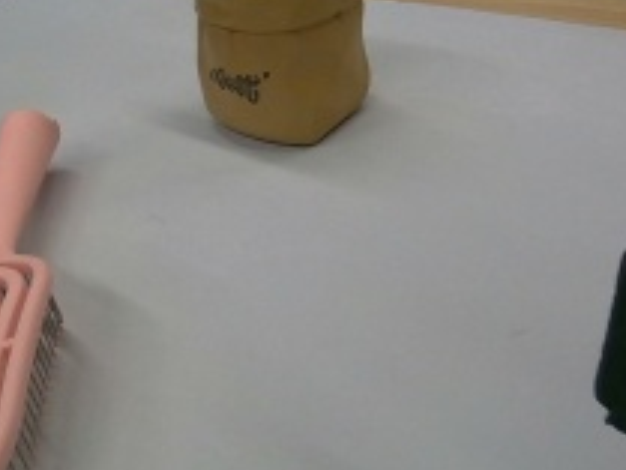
The photo places point (387, 270) at a depth of 24.0 centimeters.
The range from the camera to the small tan pot at (283, 34) is 27.6 centimeters.
Along the camera's viewing axis, point (160, 94) is 38.0 centimeters out.
